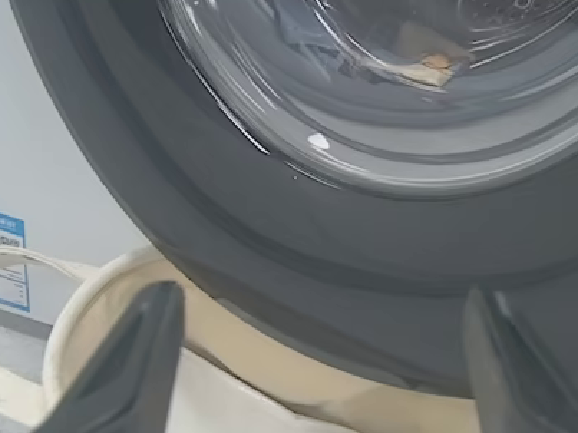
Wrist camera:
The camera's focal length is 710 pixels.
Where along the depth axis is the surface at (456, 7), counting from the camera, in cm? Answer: 44.5
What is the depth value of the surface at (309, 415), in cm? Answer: 58.4
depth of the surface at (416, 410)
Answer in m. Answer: 0.545
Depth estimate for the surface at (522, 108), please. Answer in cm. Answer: 43.3
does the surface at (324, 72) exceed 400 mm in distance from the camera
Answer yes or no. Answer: yes
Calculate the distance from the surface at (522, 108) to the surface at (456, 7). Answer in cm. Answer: 7.7
